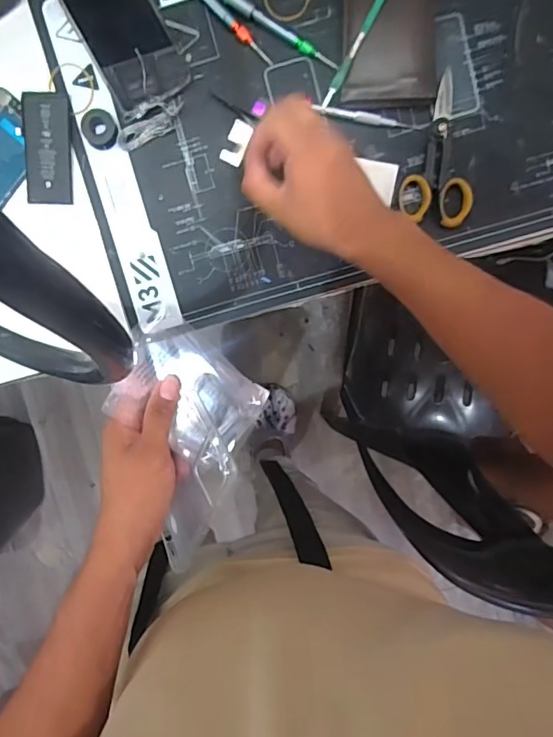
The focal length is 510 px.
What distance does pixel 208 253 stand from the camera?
50.6 centimetres

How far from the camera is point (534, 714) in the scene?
0.19m

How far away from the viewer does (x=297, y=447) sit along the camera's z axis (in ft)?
4.31

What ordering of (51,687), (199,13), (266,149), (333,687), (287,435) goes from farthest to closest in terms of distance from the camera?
(287,435) > (199,13) > (266,149) > (51,687) > (333,687)

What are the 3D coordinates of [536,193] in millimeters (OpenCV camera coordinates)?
(251, -169, 535)

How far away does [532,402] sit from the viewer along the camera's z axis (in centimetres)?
36.5

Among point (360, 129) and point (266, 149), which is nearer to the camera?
point (266, 149)

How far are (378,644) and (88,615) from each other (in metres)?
0.21

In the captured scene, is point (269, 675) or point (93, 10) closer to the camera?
point (269, 675)

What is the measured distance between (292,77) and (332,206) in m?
0.17

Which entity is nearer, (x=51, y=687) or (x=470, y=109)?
(x=51, y=687)

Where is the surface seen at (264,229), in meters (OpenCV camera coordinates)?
(-0.013, -0.134, 0.507)

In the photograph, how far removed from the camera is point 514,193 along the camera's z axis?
534 millimetres

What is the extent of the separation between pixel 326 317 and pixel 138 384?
36.94 inches

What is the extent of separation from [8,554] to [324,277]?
1.17 m

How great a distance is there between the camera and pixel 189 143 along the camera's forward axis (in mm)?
496

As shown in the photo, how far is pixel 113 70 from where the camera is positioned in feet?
1.56

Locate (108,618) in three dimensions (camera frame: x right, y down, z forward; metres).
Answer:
(-0.124, 0.184, 0.357)

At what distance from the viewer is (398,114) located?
514 millimetres

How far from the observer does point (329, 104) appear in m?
0.49

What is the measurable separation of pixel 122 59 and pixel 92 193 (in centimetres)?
12.0

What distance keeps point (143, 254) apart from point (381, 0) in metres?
0.31

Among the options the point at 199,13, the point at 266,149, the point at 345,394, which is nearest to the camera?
the point at 266,149
